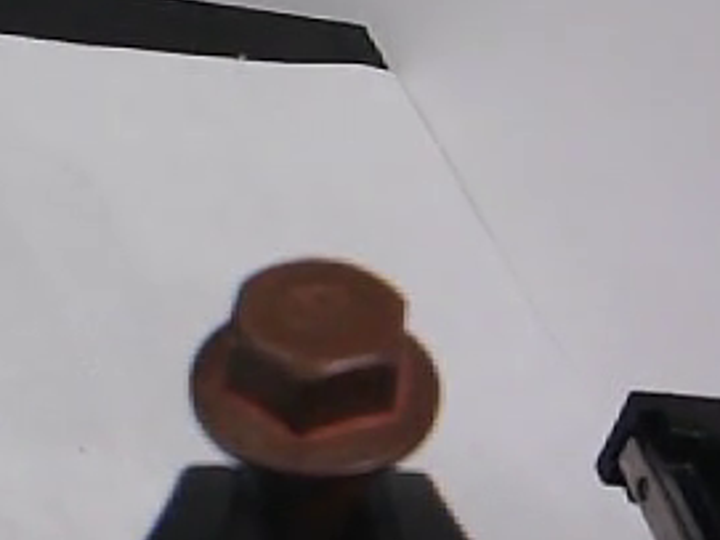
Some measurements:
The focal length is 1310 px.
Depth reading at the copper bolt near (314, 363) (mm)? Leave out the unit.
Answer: 97
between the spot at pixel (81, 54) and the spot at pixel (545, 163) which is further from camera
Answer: spot at pixel (545, 163)
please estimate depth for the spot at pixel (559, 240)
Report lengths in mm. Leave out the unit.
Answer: 839
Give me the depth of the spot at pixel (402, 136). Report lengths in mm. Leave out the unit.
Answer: 864
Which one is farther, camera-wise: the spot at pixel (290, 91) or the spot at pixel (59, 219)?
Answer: spot at pixel (290, 91)
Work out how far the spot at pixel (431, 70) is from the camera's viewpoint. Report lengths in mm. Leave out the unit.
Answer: 884
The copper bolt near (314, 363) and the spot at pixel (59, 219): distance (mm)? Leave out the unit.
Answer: 517
